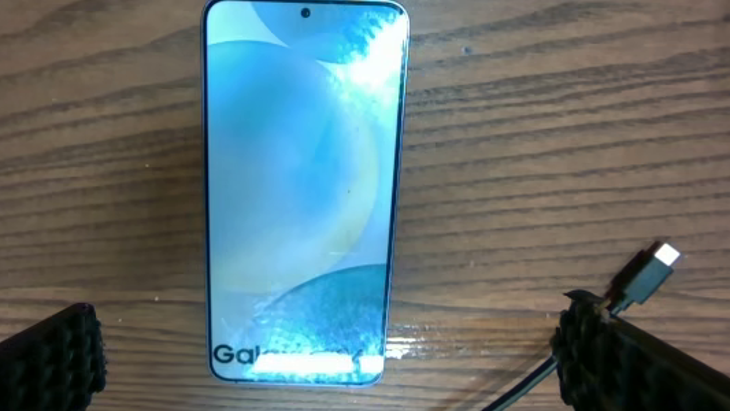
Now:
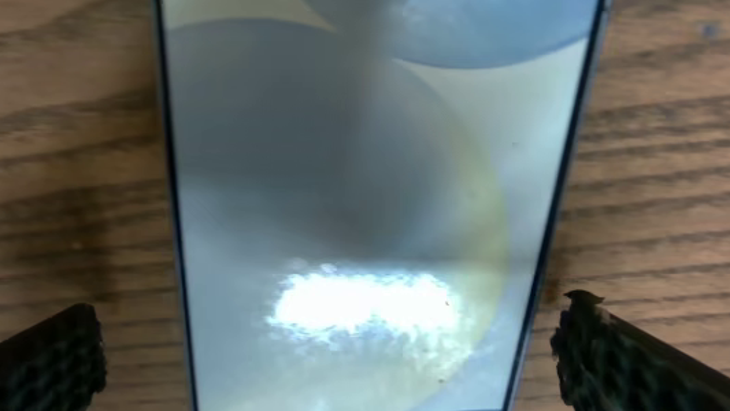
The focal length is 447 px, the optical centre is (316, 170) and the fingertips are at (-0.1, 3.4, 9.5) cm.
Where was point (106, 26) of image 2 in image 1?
[176, 45]
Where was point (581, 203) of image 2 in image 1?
[421, 140]
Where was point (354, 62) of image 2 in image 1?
[297, 61]
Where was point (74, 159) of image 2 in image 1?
[152, 114]
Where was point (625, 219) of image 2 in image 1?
[446, 150]
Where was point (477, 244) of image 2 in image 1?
[364, 159]
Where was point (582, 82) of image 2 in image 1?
[408, 73]
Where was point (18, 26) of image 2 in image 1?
[132, 45]
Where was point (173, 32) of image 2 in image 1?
[210, 47]
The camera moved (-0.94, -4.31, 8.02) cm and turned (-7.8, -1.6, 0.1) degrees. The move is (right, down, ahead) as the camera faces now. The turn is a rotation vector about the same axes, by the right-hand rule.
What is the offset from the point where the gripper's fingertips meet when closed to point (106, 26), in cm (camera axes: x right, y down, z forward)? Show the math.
Same point in image 1: (176, 45)
Lens distortion: small
With the camera's turn undone = (176, 45) rotated by (7.8, 1.6, -0.1) degrees = (183, -22)
Parallax in x = 183 - 106 = 77 px
Pixels from centre = 183 - 316 = -133 px
Depth = (focal length * move right - pixels from centre * move ahead) / parallax = (447 * (-0.94) - (-133) * 8.02) / 77 = (-420.18 - (-1066.66)) / 77 = 646.48 / 77 = 8.4 cm
Right of the camera = (x - centre x) * depth / focal length = (106 - 316) * 8.4 / 447 = -3.9 cm
Down from the camera = (y - centre y) * depth / focal length = (26 - 170) * 8.4 / 447 = -2.7 cm
Offset = (right, down, depth) - fingertips = (-3.9, -2.7, 8.4) - (-0.1, 3.4, 9.5) = (-3.8, -6.1, -1.1) cm
Between the fingers? no
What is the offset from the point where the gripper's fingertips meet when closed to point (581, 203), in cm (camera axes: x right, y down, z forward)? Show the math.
Same point in image 1: (421, 140)
Lens distortion: small
With the camera's turn undone = (421, 140) rotated by (7.8, 1.6, -0.1) degrees = (436, 77)
Parallax in x = 436 - 581 = -145 px
Pixels from centre = 436 - 316 = 120 px
Depth = (focal length * move right - pixels from centre * move ahead) / parallax = (447 * (-0.94) - 120 * 8.02) / (-145) = (-420.18 - 962.4) / (-145) = -1382.58 / (-145) = 9.5 cm
Right of the camera = (x - centre x) * depth / focal length = (581 - 316) * 9.5 / 447 = 5.6 cm
Down from the camera = (y - centre y) * depth / focal length = (203 - 170) * 9.5 / 447 = 0.7 cm
Offset = (right, down, depth) - fingertips = (5.6, 0.7, 9.5) - (-0.1, 3.4, 9.5) = (5.7, -2.7, 0.0) cm
Between the fingers? no
